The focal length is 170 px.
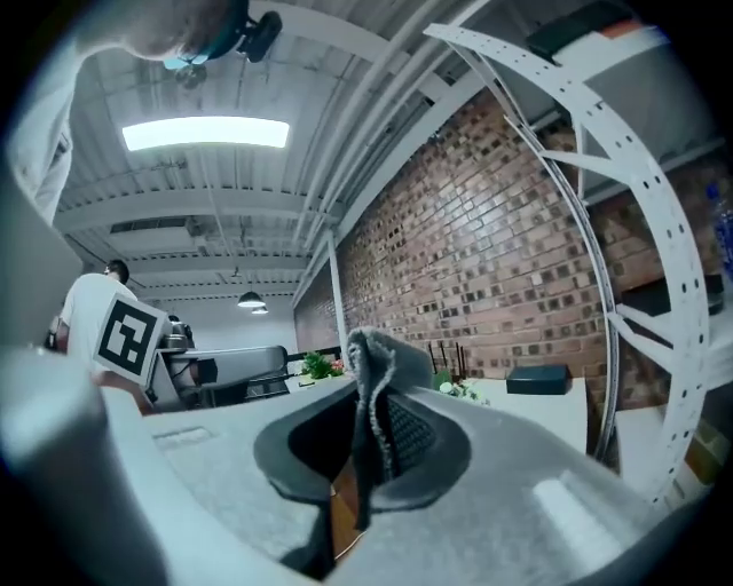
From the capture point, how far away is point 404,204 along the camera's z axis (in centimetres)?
123.2

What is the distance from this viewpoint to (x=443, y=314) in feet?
3.283

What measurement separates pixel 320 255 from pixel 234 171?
1.779 meters

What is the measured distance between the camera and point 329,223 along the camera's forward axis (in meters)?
2.298

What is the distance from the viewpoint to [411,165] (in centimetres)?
113.1

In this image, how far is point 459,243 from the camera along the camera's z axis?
88.8 cm

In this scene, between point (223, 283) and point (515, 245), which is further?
point (223, 283)

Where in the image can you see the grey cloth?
[370,372]

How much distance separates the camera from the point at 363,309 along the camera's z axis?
5.961 ft

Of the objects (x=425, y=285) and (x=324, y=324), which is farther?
(x=324, y=324)

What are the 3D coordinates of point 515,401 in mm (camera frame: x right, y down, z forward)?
(563, 409, 477)

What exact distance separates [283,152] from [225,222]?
1.494 metres

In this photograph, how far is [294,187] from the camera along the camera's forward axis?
187.5cm

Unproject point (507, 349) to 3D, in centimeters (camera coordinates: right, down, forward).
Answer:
(66.5, 26.5, 67.5)

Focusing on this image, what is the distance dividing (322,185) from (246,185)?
0.933m

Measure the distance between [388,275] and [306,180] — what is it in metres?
1.574

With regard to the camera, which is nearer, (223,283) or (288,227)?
(288,227)

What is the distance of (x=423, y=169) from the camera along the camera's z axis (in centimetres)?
104.5
